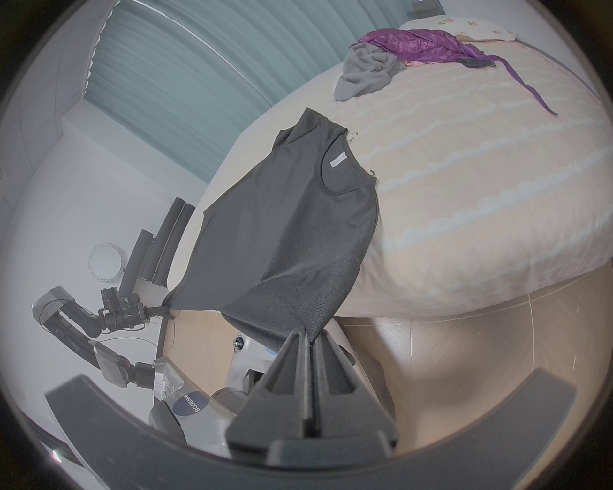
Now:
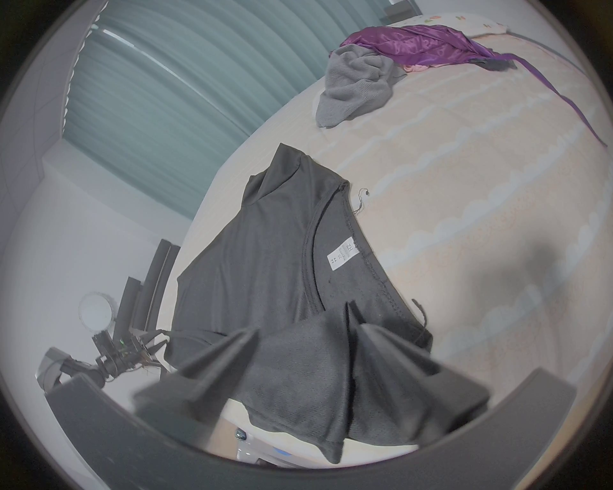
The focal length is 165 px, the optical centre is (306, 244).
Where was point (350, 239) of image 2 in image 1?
[343, 153]
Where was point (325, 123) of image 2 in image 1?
[340, 98]
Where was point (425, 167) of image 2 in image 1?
[390, 121]
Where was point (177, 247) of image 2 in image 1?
[191, 205]
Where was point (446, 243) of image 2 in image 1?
[390, 149]
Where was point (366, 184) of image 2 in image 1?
[357, 130]
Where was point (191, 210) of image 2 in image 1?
[208, 172]
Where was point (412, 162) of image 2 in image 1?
[384, 119]
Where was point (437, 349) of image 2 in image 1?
[381, 187]
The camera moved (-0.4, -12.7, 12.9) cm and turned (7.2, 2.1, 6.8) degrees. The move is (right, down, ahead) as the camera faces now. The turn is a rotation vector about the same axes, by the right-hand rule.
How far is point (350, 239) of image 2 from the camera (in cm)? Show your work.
Match in image 1: (343, 153)
Lens distortion: too large to triangulate
Estimated depth ≈ 15.5 cm
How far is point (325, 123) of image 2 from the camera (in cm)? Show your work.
Match in image 1: (340, 98)
Lens distortion: too large to triangulate
Estimated depth ≈ 29.2 cm
